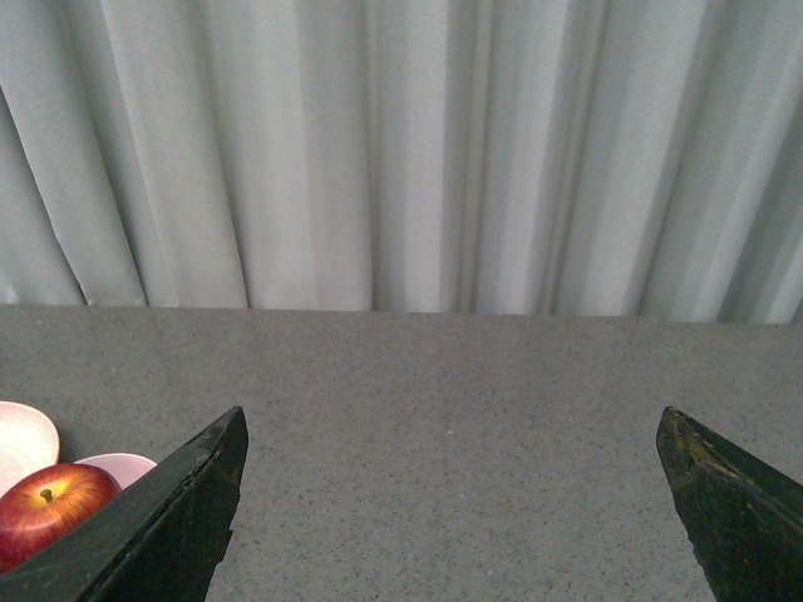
**Vertically, in the gripper's view, how far is the apple from the jaws' center line in centimeters?**
Down 20.4 cm

**Does reaching the apple mean moving the hand left or right?**
Left

**How far forward until the jaws are level with the apple in centimeters?**
14.5 cm

